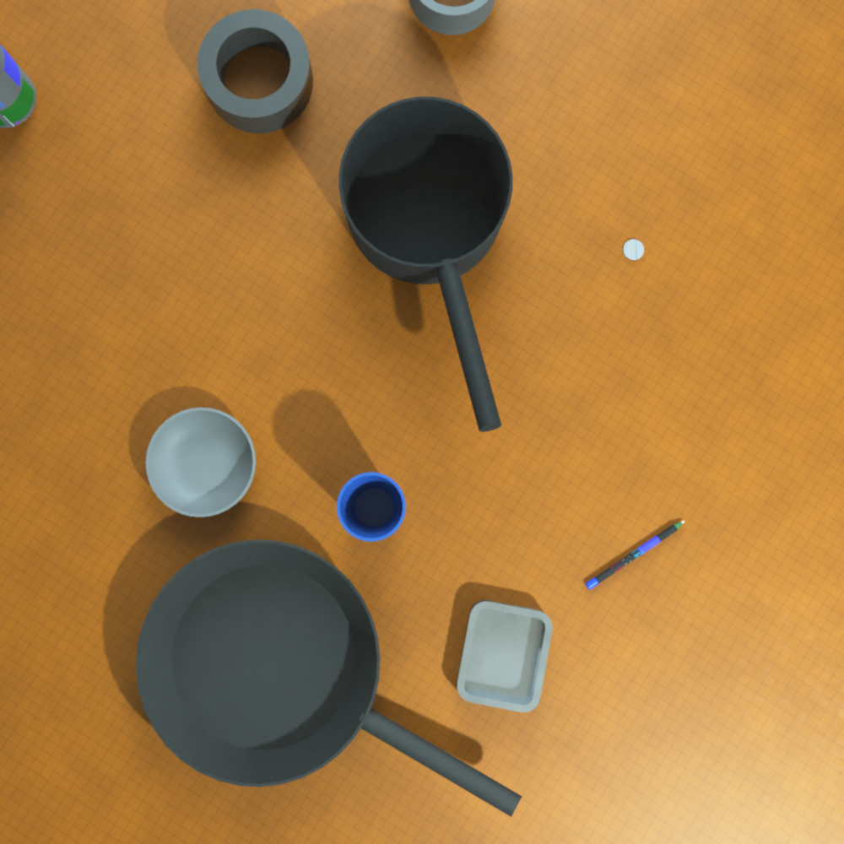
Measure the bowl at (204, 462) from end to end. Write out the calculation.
True size ~ 11.0 cm
Opposite edges: (146, 462), (255, 462)
Apparent size = 255 - 146 = 109 px
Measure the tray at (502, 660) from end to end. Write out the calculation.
True size ~ 10.2 cm
Opposite edges: (494, 706), (513, 605)
Apparent size = sqrt((513 - 494)**2 + (706 - 605)**2) = 103 px
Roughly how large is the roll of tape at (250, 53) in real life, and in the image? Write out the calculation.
True size ~ 12.2 cm
Opposite edges: (241, 11), (268, 131)
Apparent size = sqrt((268 - 241)**2 + (131 - 11)**2) = 123 px
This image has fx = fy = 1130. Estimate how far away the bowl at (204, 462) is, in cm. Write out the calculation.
Depth = focal length * true size / apparent size = 1130 * 11.0 / 109 = 114.0 cm
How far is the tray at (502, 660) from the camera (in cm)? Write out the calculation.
Depth = focal length * true size / apparent size = 1130 * 10.2 / 103 = 111.9 cm
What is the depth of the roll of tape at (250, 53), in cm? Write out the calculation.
Depth = focal length * true size / apparent size = 1130 * 12.2 / 123 = 112.1 cm
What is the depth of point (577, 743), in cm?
114.8
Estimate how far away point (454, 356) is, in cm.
117.9
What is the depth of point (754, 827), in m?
1.143
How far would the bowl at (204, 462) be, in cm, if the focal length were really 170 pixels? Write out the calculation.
Depth = focal length * true size / apparent size = 170 * 11.0 / 109 = 17.2 cm
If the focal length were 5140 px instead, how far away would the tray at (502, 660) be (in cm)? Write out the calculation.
Depth = focal length * true size / apparent size = 5140 * 10.2 / 103 = 509.0 cm
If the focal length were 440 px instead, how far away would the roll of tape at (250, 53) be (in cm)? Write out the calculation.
Depth = focal length * true size / apparent size = 440 * 12.2 / 123 = 43.6 cm
